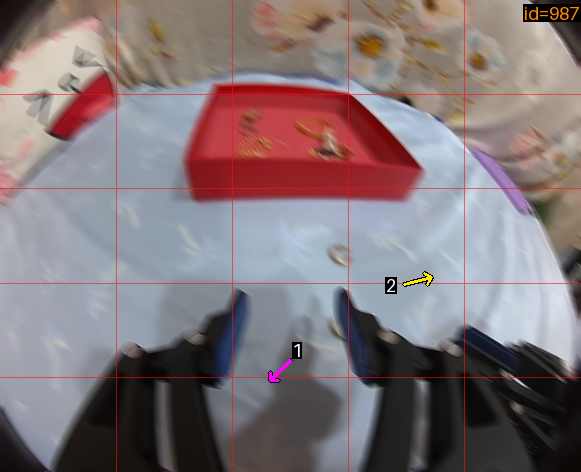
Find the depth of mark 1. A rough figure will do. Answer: 12 centimetres
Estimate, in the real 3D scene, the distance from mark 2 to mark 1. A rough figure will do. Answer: 17 centimetres
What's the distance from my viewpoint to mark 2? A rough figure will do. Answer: 18 centimetres
